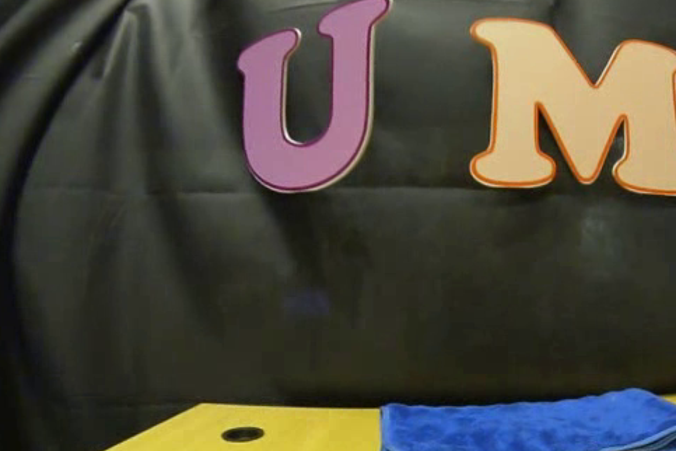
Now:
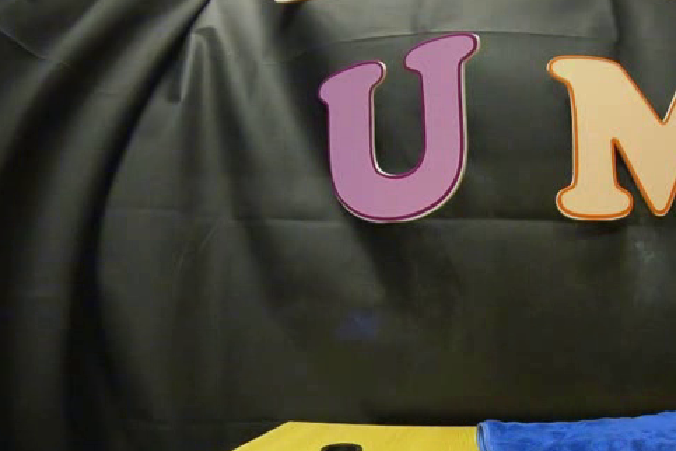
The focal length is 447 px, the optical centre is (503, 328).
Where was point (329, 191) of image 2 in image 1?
[241, 162]
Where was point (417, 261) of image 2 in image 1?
[326, 233]
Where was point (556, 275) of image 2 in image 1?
[470, 247]
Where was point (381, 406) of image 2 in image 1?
[293, 386]
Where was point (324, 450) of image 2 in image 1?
[225, 434]
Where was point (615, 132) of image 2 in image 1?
[539, 95]
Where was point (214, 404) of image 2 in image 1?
[128, 387]
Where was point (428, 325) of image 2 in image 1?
[335, 302]
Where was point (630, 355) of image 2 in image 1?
[552, 333]
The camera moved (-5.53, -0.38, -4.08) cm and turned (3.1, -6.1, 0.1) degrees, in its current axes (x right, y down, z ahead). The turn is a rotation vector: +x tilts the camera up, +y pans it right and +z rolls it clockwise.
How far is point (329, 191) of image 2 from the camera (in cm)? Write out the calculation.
Same point in image 1: (241, 162)
Lens distortion: too large to triangulate
Depth by eye ≈ 59.4 cm
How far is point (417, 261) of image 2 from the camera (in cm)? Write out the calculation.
Same point in image 1: (326, 233)
Lens distortion: too large to triangulate
Depth by eye ≈ 60.2 cm
